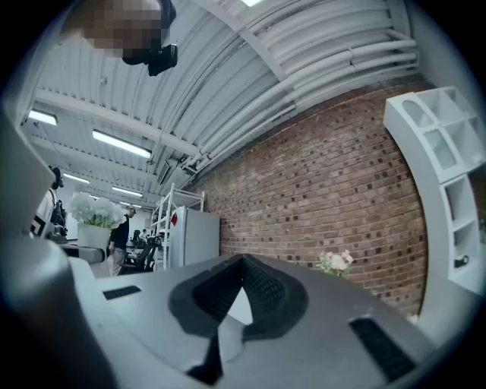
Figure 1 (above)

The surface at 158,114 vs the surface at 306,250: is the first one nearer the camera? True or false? false
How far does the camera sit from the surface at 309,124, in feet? about 3.5 feet
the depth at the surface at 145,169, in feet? about 9.3 feet
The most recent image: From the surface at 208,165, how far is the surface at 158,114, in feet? about 4.7 feet
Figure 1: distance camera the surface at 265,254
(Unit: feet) about 3.5 feet
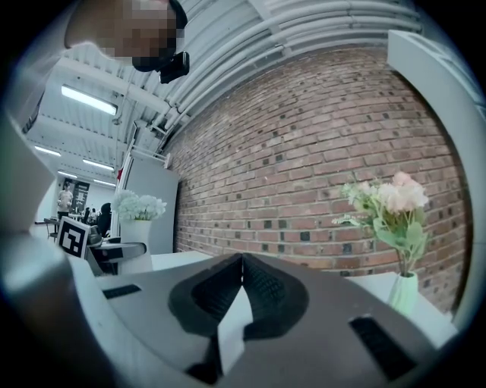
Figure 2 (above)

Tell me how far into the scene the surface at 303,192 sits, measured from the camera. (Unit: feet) about 1.6 feet
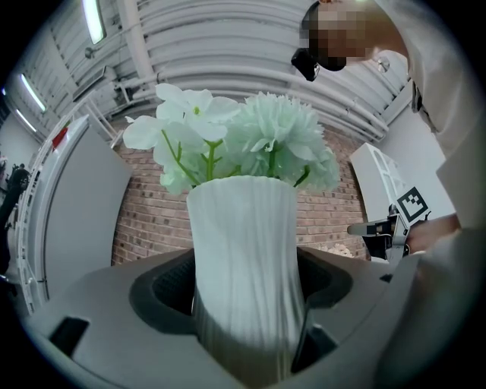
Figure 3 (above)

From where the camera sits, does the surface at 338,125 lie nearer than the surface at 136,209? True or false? false
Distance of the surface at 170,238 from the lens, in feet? about 2.1 feet
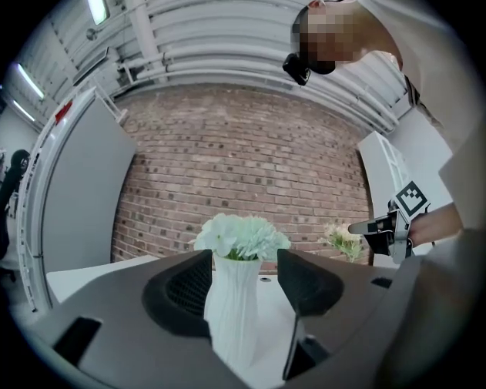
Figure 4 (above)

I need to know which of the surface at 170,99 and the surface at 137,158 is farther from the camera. the surface at 170,99
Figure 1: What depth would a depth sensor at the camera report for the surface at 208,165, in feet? about 8.3 feet
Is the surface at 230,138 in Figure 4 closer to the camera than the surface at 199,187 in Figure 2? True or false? true
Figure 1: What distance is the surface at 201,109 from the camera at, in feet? about 4.9 feet
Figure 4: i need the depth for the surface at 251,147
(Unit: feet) about 2.7 feet
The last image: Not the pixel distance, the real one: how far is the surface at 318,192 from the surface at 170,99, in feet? about 5.6 feet
